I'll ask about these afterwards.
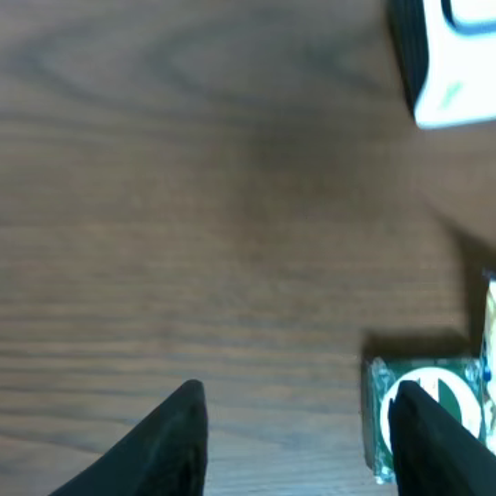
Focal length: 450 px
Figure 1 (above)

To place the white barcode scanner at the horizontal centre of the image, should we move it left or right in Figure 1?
left
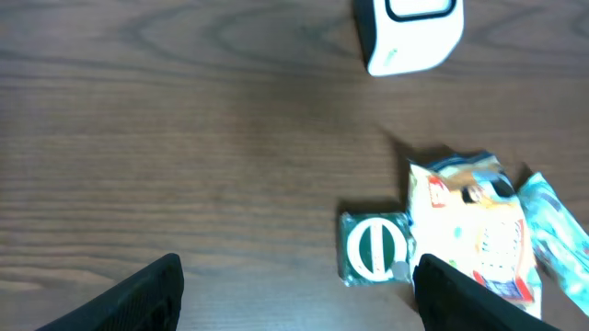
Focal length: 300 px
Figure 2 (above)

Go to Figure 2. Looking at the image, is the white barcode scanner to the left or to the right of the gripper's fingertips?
right
